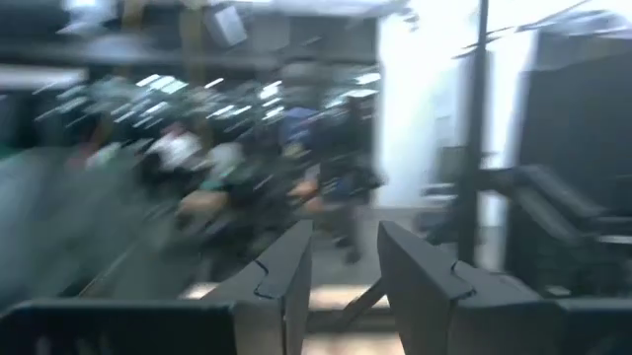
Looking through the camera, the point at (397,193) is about 4.4 metres away.
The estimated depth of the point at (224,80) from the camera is 4.2 metres.
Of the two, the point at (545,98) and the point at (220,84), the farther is the point at (220,84).
